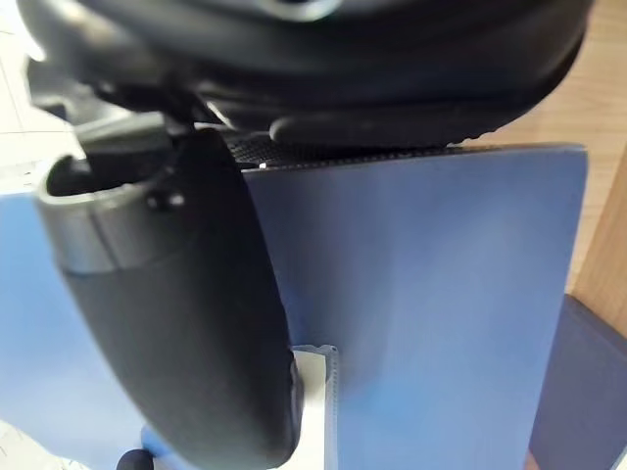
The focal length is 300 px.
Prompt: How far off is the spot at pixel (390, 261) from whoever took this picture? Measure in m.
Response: Estimated at 0.111 meters.

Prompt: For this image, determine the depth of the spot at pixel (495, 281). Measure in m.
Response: The depth is 0.117 meters.

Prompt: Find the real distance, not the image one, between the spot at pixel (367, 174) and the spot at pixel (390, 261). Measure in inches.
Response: Estimated: 1.4 inches.

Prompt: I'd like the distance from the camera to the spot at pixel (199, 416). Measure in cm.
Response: Estimated at 6.1 centimeters.

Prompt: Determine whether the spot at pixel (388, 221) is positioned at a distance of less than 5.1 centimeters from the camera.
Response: nope

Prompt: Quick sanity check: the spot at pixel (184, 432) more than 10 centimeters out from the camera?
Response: nope

